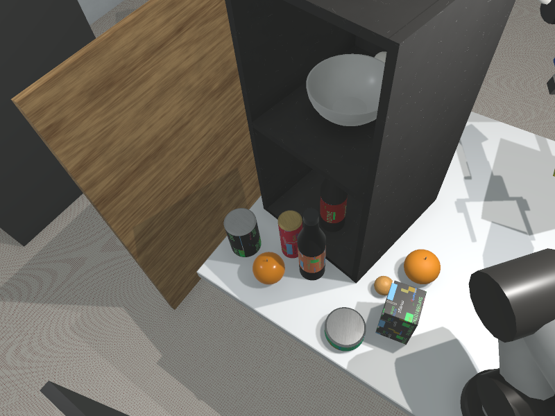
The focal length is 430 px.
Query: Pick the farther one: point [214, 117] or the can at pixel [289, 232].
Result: That would be point [214, 117].
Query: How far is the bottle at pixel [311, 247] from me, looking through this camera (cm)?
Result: It's roughly 86 centimeters from the lens.
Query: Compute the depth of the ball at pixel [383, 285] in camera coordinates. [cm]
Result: Its depth is about 92 centimeters.
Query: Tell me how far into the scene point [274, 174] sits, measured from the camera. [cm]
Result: It's 101 centimeters away.
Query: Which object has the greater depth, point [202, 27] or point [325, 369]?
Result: Point [325, 369] is the more distant one.
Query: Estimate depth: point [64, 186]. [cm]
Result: I'd estimate 198 centimeters.
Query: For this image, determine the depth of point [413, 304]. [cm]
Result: Estimated at 81 centimeters.
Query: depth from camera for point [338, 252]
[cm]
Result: About 100 centimeters.
